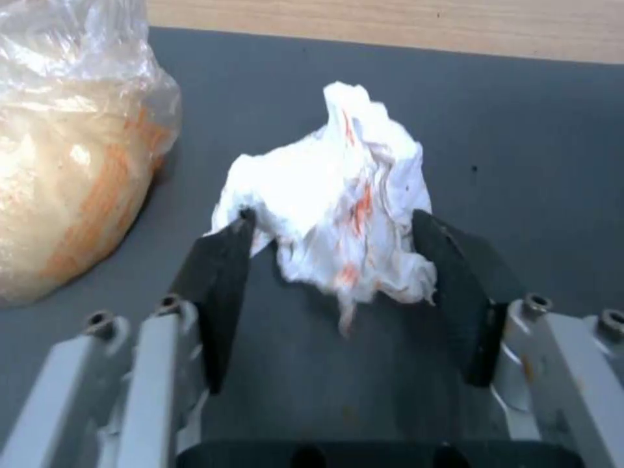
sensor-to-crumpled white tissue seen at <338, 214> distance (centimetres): 11.7
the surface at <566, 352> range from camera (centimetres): 6.2
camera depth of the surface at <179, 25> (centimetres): 21.9
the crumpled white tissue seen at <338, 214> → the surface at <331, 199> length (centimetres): 0.5
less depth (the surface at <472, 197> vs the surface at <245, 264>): surface at <245, 264>
